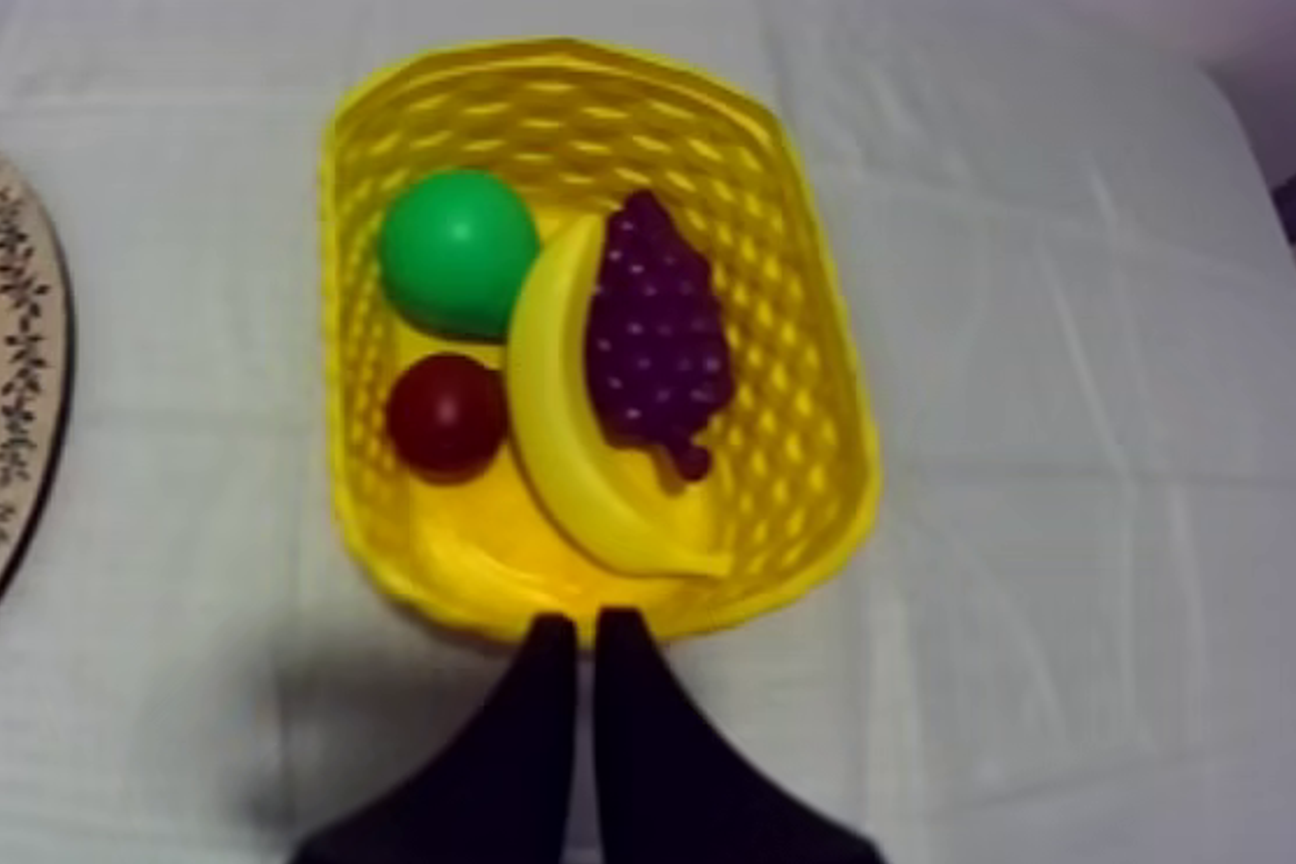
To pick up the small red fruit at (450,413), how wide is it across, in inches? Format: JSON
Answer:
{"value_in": 2}
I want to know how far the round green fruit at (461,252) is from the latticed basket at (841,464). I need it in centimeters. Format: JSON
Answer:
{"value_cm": 16}
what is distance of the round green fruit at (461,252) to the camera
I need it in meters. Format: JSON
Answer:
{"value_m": 0.33}
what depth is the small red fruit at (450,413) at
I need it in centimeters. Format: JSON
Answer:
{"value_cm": 32}
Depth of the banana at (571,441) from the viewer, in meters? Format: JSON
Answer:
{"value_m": 0.34}
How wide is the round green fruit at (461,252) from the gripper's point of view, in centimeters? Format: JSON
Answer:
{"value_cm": 6}
